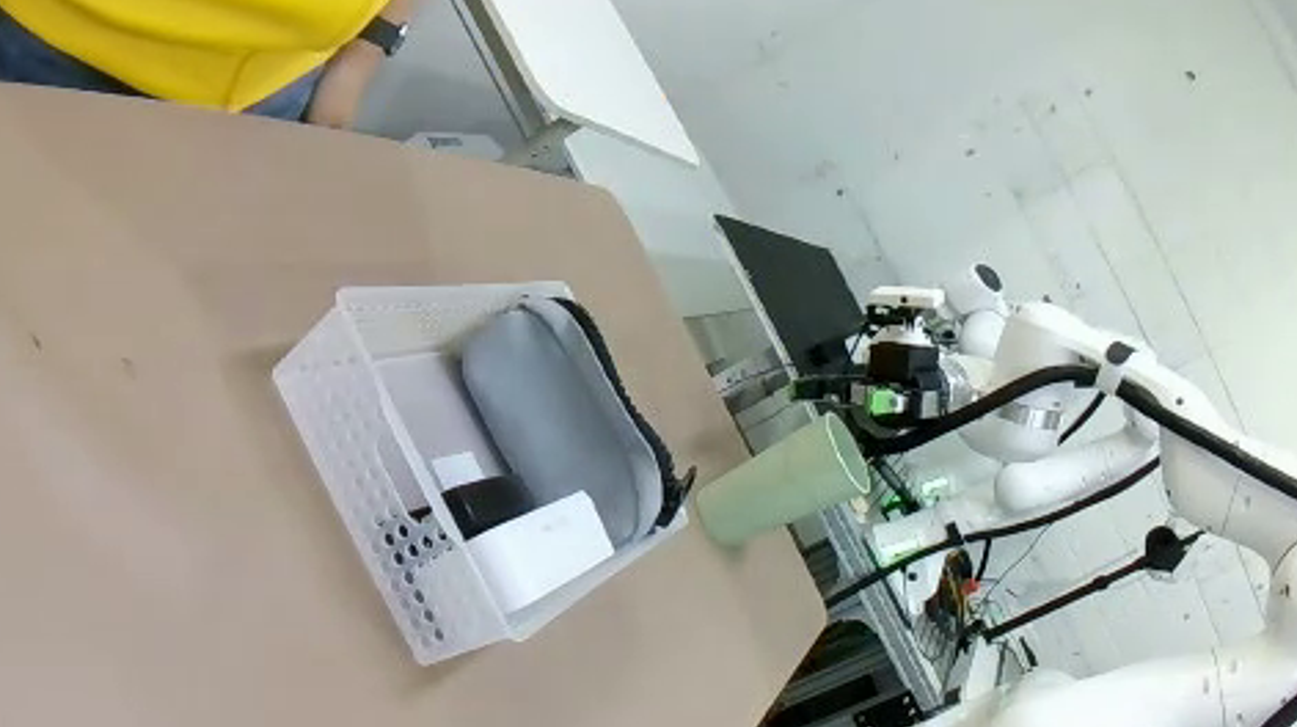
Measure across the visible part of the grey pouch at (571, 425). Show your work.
True size ≈ 18.6 cm
Endpoints: (499, 314), (643, 536)
Apparent size = √((643 − 499)² + (536 − 314)²) = 265 px
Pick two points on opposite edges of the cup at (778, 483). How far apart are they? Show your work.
True size ≈ 7.3 cm
Endpoints: (763, 452), (796, 519)
Apparent size = √((796 − 763)² + (519 − 452)²) = 75 px
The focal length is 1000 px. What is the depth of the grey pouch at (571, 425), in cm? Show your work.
Depth = focal length × true size / apparent size = 1000 × 18.6 / 265 = 70.2 cm
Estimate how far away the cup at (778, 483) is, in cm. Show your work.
Depth = focal length × true size / apparent size = 1000 × 7.3 / 75 = 97.3 cm
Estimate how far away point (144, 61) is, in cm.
60.1
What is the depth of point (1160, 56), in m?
2.430
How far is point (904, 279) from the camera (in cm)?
290.3
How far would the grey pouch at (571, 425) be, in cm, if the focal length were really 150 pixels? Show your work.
Depth = focal length × true size / apparent size = 150 × 18.6 / 265 = 10.5 cm
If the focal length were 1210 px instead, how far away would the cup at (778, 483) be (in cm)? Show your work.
Depth = focal length × true size / apparent size = 1210 × 7.3 / 75 = 117.8 cm
